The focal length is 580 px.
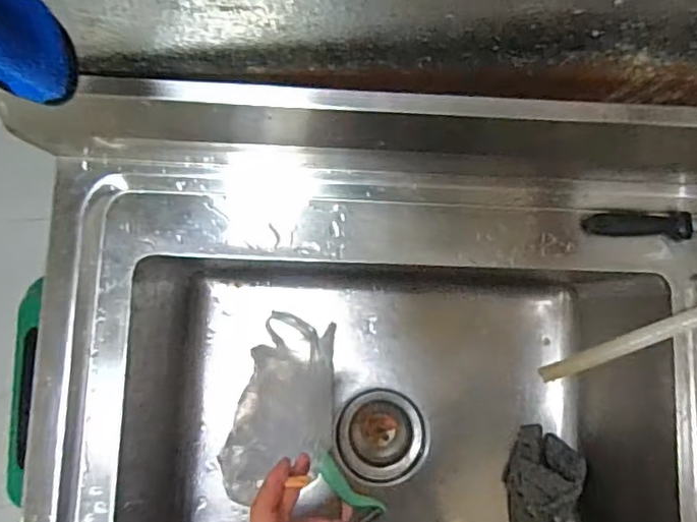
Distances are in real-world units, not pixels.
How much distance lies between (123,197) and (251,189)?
4.62 inches

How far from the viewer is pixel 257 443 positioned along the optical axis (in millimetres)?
741

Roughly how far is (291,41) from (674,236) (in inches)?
15.52

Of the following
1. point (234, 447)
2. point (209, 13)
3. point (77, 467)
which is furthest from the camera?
point (234, 447)

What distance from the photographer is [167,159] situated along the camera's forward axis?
0.536 m

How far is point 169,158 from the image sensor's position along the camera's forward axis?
536mm

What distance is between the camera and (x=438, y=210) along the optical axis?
0.545 metres

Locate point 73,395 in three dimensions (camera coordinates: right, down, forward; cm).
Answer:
(-24.1, 11.7, 52.5)

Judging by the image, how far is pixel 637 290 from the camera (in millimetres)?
665

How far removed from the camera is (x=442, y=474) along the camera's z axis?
78.0 centimetres

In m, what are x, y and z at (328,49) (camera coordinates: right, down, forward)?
(-0.015, -0.154, 0.420)

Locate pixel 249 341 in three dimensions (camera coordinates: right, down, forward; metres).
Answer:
(-0.129, 0.105, 0.776)

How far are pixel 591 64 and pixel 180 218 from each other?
1.242 feet

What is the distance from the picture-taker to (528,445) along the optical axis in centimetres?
76.2

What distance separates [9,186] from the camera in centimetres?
143.8

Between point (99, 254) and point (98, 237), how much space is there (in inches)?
0.62

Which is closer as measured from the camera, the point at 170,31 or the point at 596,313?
the point at 170,31

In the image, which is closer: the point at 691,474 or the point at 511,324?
the point at 691,474

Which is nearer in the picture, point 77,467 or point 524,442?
point 77,467

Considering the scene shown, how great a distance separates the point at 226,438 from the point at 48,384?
28.7 cm

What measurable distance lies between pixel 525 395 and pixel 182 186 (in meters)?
0.526

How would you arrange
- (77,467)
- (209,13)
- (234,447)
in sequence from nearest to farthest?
(209,13) → (77,467) → (234,447)

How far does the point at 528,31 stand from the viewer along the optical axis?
398 mm
